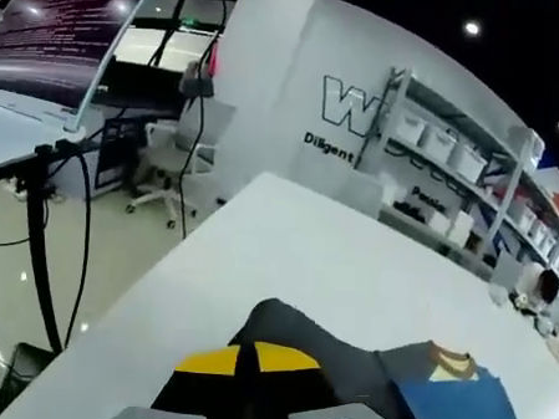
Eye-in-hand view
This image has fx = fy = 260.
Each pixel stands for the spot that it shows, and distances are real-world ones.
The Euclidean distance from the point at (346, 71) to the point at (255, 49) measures 3.0 ft.
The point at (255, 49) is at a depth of 7.0 ft.
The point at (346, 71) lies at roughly 7.8 ft from the camera.
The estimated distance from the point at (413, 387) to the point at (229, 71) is 8.4 ft.
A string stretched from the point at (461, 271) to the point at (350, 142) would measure 6.1 ft.
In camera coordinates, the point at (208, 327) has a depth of 0.8 ft.
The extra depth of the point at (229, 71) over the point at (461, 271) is 4.1 ft.
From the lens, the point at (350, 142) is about 8.4 ft away.
